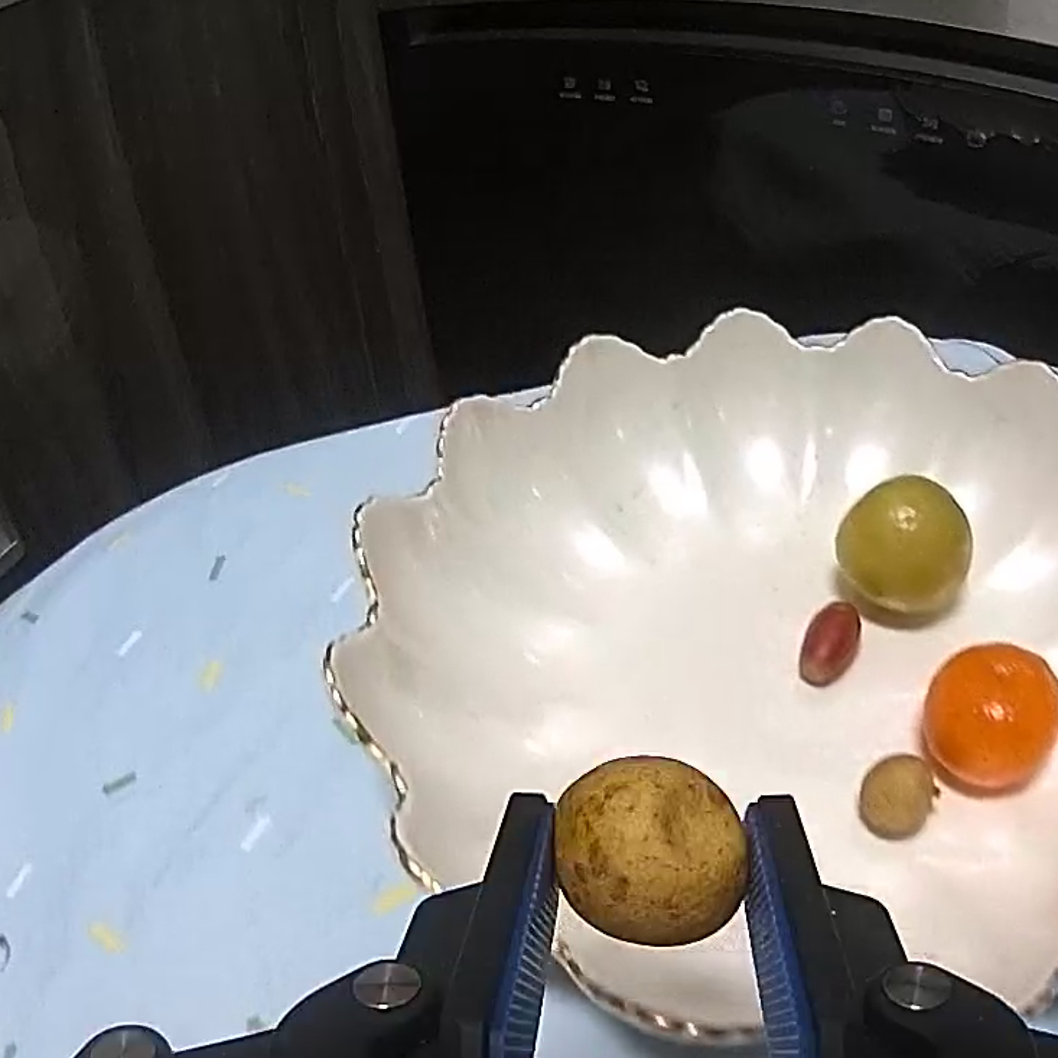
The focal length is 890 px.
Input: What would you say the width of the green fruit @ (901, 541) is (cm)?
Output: approximately 5 cm
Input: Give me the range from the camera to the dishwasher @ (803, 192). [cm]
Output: approximately 51 cm
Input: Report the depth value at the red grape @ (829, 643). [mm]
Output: approximately 286 mm
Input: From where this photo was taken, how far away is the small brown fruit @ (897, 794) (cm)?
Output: approximately 24 cm
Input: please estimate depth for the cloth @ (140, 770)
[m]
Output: approximately 0.28 m
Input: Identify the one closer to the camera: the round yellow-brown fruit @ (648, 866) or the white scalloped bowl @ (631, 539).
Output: the round yellow-brown fruit
